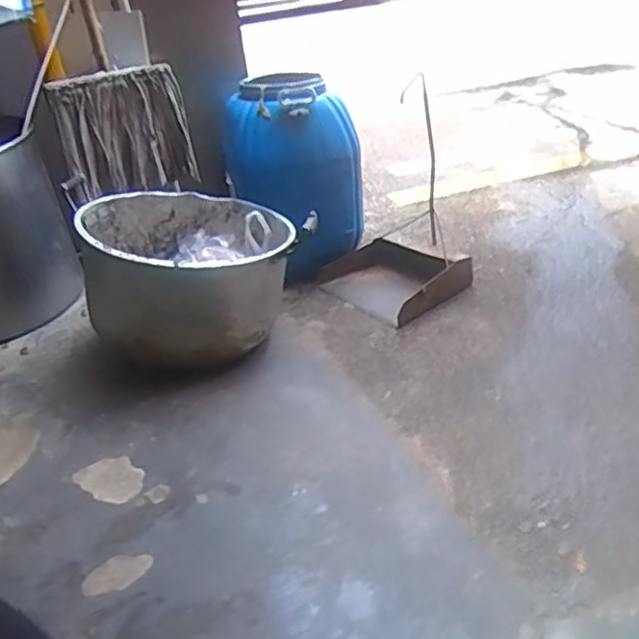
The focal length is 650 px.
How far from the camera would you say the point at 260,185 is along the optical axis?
1914mm

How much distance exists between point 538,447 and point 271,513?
0.518m

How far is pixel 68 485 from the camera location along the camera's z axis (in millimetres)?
1182

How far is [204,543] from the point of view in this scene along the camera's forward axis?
100.9 cm

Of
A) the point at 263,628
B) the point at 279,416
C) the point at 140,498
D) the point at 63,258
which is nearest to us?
the point at 263,628

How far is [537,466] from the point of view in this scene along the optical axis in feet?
3.851

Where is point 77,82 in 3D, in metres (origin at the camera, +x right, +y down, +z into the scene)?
(-0.629, -0.616, 1.697)

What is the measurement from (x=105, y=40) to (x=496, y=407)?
143.3 cm

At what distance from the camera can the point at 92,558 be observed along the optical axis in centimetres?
101.6

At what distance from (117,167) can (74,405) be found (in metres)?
0.762

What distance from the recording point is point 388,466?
1.166 meters

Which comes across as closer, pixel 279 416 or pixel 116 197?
pixel 279 416

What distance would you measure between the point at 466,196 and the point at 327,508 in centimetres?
178.0

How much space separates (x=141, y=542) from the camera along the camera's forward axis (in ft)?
3.375

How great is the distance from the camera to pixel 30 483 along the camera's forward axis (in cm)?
121.5

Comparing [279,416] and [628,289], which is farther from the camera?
[628,289]

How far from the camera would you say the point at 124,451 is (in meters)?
1.232

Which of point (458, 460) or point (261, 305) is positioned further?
point (261, 305)

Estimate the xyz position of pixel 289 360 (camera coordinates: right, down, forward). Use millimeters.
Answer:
(-70, 94, 1503)

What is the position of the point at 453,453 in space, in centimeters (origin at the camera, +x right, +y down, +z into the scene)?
(25.1, 25.1, 122.0)

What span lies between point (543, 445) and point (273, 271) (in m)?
0.647

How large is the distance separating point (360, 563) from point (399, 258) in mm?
1099

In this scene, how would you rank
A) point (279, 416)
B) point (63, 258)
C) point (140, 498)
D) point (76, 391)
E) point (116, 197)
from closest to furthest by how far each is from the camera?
1. point (140, 498)
2. point (279, 416)
3. point (76, 391)
4. point (116, 197)
5. point (63, 258)
